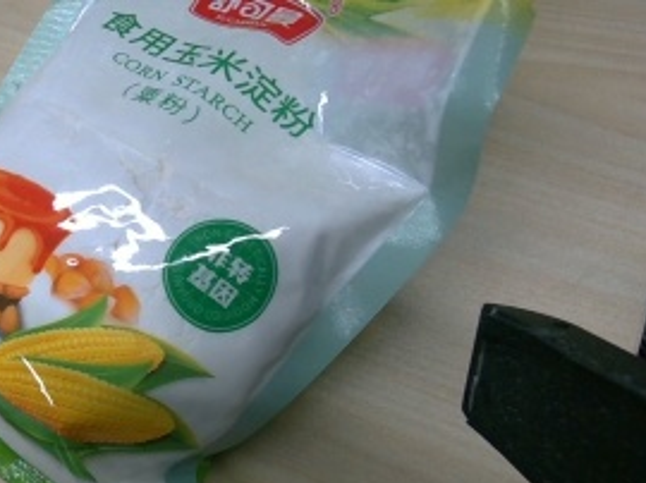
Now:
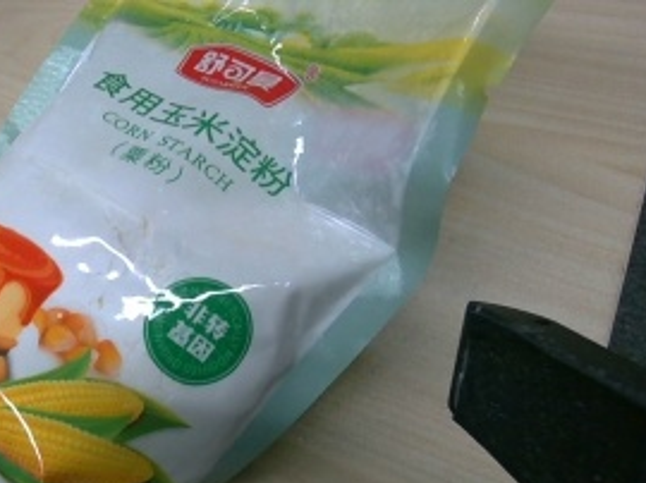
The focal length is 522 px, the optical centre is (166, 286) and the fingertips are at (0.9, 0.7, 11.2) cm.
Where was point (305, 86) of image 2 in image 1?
[328, 21]
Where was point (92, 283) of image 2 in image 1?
[106, 227]
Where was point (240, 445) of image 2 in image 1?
[264, 398]
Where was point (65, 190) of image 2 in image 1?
[76, 133]
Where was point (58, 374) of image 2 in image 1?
[73, 321]
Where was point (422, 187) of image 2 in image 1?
[460, 118]
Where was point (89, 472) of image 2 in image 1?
[108, 423]
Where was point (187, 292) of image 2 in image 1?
[208, 235]
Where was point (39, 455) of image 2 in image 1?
[54, 406]
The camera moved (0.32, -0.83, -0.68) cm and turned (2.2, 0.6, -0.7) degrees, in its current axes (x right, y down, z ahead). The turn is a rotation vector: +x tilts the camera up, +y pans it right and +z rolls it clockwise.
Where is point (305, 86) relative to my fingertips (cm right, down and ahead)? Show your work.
In image 1: (328, 21)
Lens distortion: small
Corrected for the turn = (328, 21) rotated by (-2.2, -0.6, 0.7) degrees = (322, 48)
Parallax in y = 48 - 86 = -38 px
Pixels from centre = 48 - 286 = -238 px
Depth = (focal length * move down - pixels from centre * move ahead) / parallax = (522 * (-0.83) - (-238) * (-0.68)) / (-38) = (-433.26 - 161.84) / (-38) = -595.1 / (-38) = 15.7 cm
Right of the camera = (x - centre x) * depth / focal length = (305 - 166) * 15.7 / 522 = 4.2 cm
Down from the camera = (y - centre y) * depth / focal length = (86 - 286) * 15.7 / 522 = -6.0 cm
From the fingertips = (right, down, depth) - fingertips = (4.2, -6.0, 15.7) - (0.9, 0.7, 11.2) = (3.3, -6.7, 4.5) cm
Would closing now pinch that exact spot? no
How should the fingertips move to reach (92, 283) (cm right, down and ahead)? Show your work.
In image 1: (106, 227)
Lens distortion: small
Corrected for the turn = (106, 227) rotated by (-2.2, -0.6, 0.7) degrees = (101, 246)
Parallax in y = 246 - 283 = -37 px
Pixels from centre = 246 - 286 = -40 px
Depth = (focal length * move down - pixels from centre * move ahead) / parallax = (522 * (-0.83) - (-40) * (-0.68)) / (-37) = (-433.26 - 27.2) / (-37) = -460.46 / (-37) = 12.4 cm
Right of the camera = (x - centre x) * depth / focal length = (92 - 166) * 12.4 / 522 = -1.8 cm
Down from the camera = (y - centre y) * depth / focal length = (283 - 286) * 12.4 / 522 = -0.1 cm
From the fingertips = (right, down, depth) - fingertips = (-1.8, -0.1, 12.4) - (0.9, 0.7, 11.2) = (-2.7, -0.8, 1.2) cm
Would closing now pinch that exact spot? maybe
